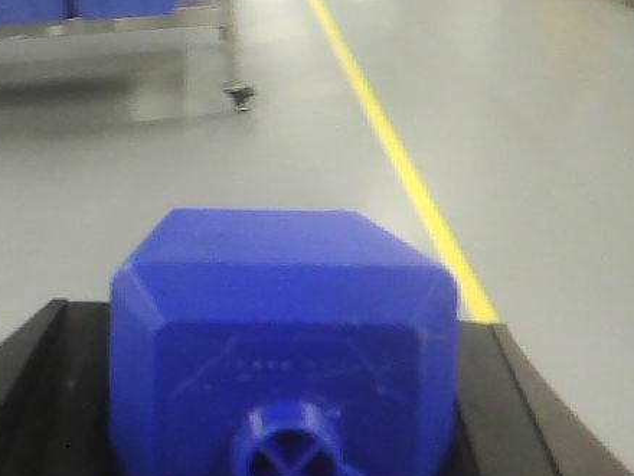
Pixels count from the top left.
The spot at (487, 401) has a depth from the camera of 9.4cm.
The spot at (268, 257) has a depth from the camera of 9.1cm.
The spot at (199, 299) has a depth from the camera of 8.3cm.
The spot at (317, 251) has a depth from the camera of 9.5cm.
The spot at (483, 419) has a depth from the camera of 9.0cm.
